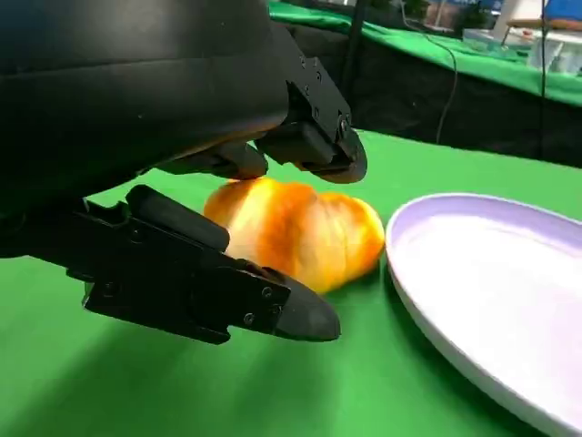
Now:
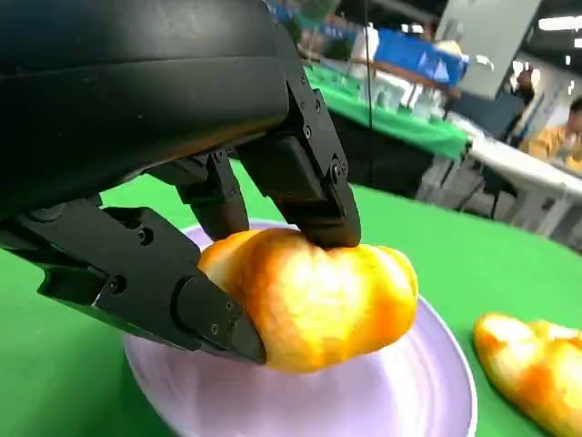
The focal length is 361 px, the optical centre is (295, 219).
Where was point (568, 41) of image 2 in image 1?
out of view
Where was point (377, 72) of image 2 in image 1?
[550, 33]
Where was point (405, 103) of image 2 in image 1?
out of view
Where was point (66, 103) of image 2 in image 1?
on the gripper
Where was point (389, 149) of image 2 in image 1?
[567, 121]
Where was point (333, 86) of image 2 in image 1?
[492, 55]
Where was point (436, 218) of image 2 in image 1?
out of view
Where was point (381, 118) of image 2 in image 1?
[558, 85]
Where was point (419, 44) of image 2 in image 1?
out of view
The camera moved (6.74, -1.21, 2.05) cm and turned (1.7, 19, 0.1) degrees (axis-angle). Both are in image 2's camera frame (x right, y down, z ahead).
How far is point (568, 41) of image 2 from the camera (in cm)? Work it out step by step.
Match in image 1: out of view, so can't triangulate
Depth by eye ≈ 430.0 cm
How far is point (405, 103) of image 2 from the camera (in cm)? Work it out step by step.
Match in image 1: out of view, so can't triangulate
Depth by eye ≈ 92.2 cm
